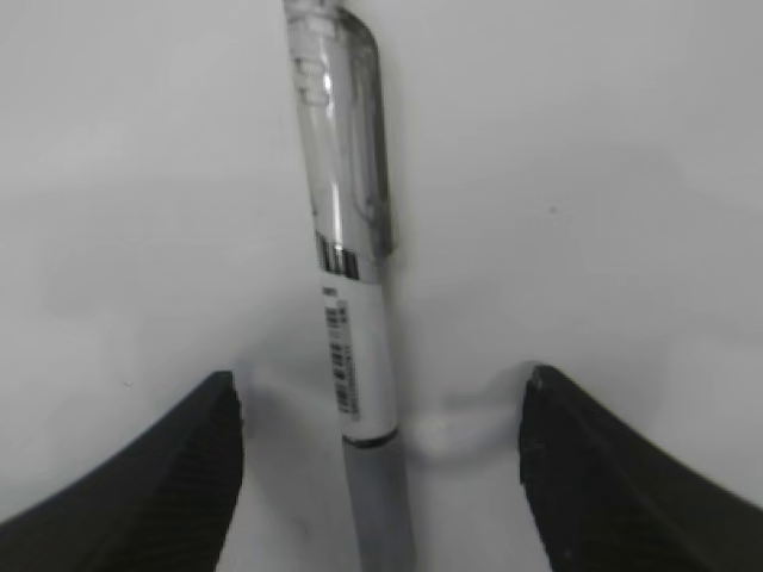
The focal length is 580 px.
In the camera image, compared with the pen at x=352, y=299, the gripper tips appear lower.
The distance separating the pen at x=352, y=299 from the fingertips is 22 mm.
